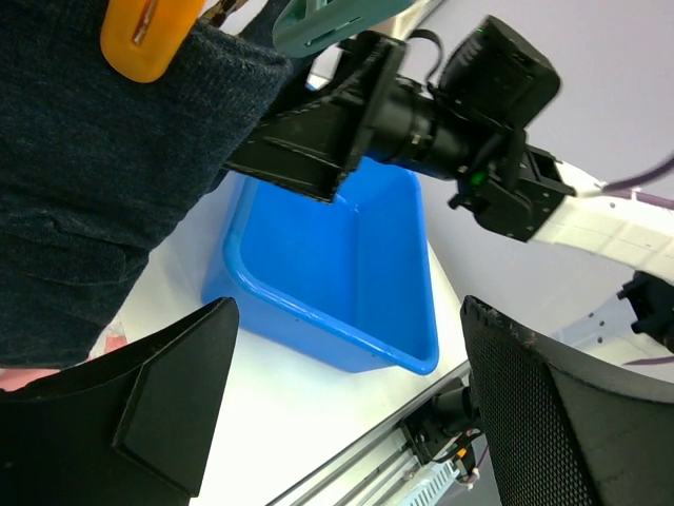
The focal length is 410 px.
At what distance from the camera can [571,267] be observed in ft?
2.58

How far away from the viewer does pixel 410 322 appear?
0.57m

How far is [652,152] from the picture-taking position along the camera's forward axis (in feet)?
2.28

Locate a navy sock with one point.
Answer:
(95, 190)

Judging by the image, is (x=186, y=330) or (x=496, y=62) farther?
(x=496, y=62)

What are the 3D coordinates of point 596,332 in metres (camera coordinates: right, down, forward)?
(0.292, 0.090, 0.468)

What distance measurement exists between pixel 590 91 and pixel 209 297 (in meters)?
0.75

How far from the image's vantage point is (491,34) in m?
0.26

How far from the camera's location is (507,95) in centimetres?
27.6

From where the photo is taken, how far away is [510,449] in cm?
10.3

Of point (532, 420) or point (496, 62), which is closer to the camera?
point (532, 420)

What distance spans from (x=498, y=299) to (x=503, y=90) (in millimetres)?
687

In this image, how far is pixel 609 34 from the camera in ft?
2.36

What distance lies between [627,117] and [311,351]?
2.223 ft

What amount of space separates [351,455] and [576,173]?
1.347 feet

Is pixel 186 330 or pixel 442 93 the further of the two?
pixel 442 93

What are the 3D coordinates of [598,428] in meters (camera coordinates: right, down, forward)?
(0.042, 0.029, 0.067)

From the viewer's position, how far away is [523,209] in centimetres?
31.5

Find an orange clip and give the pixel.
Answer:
(147,32)
